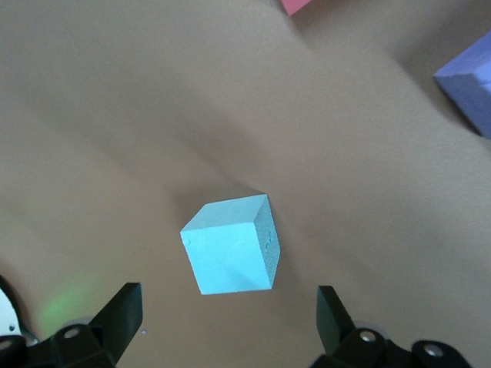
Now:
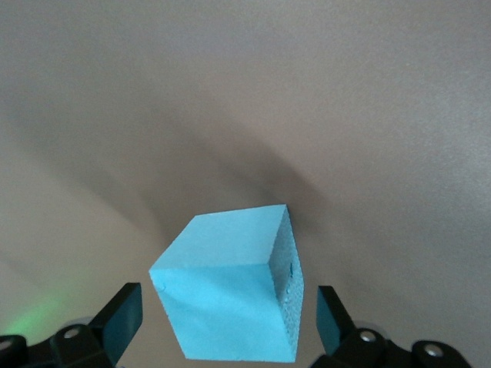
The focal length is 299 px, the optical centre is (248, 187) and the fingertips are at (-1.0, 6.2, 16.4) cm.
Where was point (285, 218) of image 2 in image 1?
[265, 201]
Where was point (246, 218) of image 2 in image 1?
[240, 202]
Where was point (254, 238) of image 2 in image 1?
[245, 213]
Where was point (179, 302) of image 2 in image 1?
[199, 252]
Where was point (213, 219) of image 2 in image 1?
[218, 204]
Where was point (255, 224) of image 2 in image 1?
[245, 205]
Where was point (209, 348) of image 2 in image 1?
[218, 284]
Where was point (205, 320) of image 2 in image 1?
[216, 264]
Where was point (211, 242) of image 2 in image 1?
[217, 217]
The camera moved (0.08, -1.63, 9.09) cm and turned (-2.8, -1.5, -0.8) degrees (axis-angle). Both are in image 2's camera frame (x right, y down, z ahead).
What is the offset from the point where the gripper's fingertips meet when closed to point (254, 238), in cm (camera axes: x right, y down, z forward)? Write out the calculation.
Match in image 1: (245, 213)
Lens distortion: small
Without the rotation = (245, 213) rotated by (2.8, 1.5, 0.8) degrees = (253, 198)
Parallax in y = 198 − 238 = -40 px
Pixels from centre = 198 − 187 = 11 px
Depth = (focal length × move down − pixels from centre × move ahead) ÷ parallax = (299 × (-1.63) − 11 × 9.09) ÷ (-40) = (-487.37 − 99.99) ÷ (-40) = -587.36 ÷ (-40) = 14.7 cm
Right of the camera = (x − centre x) × depth ÷ focal length = (254 − 248) × 14.7 ÷ 299 = 0.3 cm
Down from the camera = (y − centre y) × depth ÷ focal length = (238 − 187) × 14.7 ÷ 299 = 2.5 cm
Offset = (right, down, depth) − fingertips = (0.3, 2.5, 14.7) − (-1.0, 6.2, 16.4) = (1.3, -3.7, -1.7) cm
Is that point where the fingertips would close? no
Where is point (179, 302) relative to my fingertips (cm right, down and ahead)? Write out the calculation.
Match in image 1: (199, 252)
Lens distortion: small
Without the rotation = (199, 252) rotated by (2.8, 1.5, 0.8) degrees = (207, 236)
Parallax in y = 236 − 302 = -66 px
Pixels from centre = 236 − 187 = 49 px
Depth = (focal length × move down − pixels from centre × move ahead) ÷ parallax = (299 × (-1.63) − 49 × 9.09) ÷ (-66) = (-487.37 − 445.41) ÷ (-66) = -932.78 ÷ (-66) = 14.1 cm
Right of the camera = (x − centre x) × depth ÷ focal length = (179 − 248) × 14.1 ÷ 299 = -3.3 cm
Down from the camera = (y − centre y) × depth ÷ focal length = (302 − 187) × 14.1 ÷ 299 = 5.4 cm
Offset = (right, down, depth) − fingertips = (-3.3, 5.4, 14.1) − (-1.0, 6.2, 16.4) = (-2.3, -0.8, -2.3) cm
Is that point where the fingertips would close? maybe
